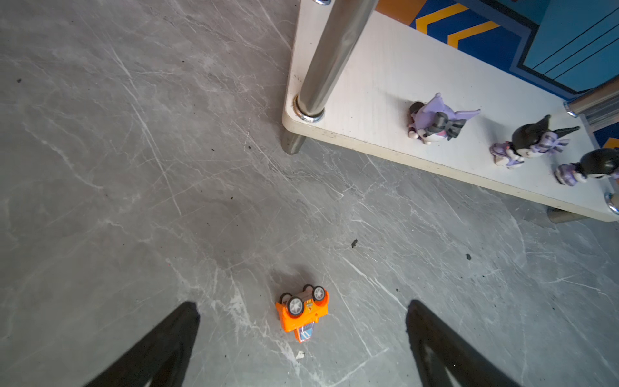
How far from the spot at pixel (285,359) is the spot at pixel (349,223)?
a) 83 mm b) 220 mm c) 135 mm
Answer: c
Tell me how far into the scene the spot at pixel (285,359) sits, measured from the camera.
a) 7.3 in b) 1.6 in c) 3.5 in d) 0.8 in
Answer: a
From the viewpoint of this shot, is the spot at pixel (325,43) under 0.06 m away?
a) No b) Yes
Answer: a
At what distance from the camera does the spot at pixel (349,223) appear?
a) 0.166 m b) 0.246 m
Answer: b
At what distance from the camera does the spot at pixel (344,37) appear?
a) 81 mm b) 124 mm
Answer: b
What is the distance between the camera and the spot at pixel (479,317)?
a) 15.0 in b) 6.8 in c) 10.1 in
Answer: c
